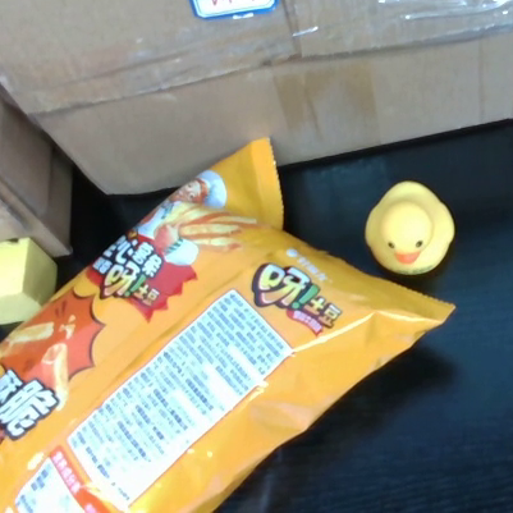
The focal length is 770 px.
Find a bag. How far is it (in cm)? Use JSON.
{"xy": [157, 385], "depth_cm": 35.1}
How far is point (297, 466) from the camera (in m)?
0.387
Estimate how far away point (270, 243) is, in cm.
38.5
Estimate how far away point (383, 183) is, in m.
0.463
